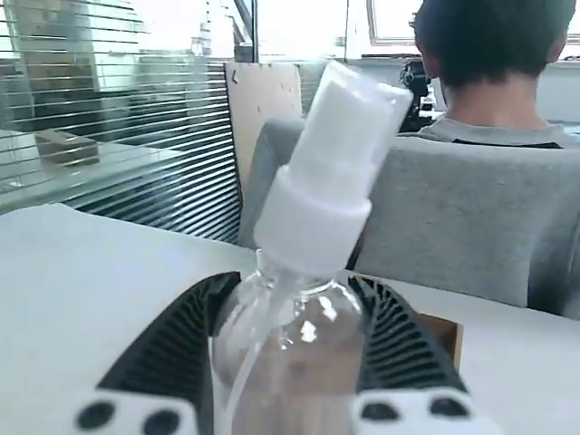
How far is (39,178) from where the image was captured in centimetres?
95.0

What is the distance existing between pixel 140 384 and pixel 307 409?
49 mm

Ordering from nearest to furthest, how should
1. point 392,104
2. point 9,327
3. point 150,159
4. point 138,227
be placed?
1. point 392,104
2. point 9,327
3. point 138,227
4. point 150,159

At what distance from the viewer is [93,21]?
1072 mm

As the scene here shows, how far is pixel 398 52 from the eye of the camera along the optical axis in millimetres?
2521

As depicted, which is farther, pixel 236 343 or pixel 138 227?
pixel 138 227

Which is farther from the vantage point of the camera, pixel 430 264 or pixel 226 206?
pixel 226 206

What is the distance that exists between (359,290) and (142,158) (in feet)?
3.933

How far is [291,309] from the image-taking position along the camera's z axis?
0.105 meters

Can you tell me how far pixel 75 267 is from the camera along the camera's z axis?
1.789 ft

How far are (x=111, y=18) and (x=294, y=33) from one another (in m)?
0.984

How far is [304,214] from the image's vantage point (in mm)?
98

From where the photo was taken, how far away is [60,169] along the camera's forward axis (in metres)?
1.014

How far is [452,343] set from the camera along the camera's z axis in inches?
13.63

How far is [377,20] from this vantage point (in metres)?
2.497

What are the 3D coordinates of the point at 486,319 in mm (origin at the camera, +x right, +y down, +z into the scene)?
(210, 114, 459)

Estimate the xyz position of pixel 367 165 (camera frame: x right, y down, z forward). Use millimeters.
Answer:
(16, -12, 97)

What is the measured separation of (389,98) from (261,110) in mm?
1287

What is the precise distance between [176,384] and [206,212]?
1368 mm

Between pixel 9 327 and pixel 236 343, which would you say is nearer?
pixel 236 343

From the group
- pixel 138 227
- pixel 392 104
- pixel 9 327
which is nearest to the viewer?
pixel 392 104

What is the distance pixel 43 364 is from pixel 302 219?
1.262ft

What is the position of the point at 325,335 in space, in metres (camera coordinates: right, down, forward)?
(0.007, 0.031, 0.106)
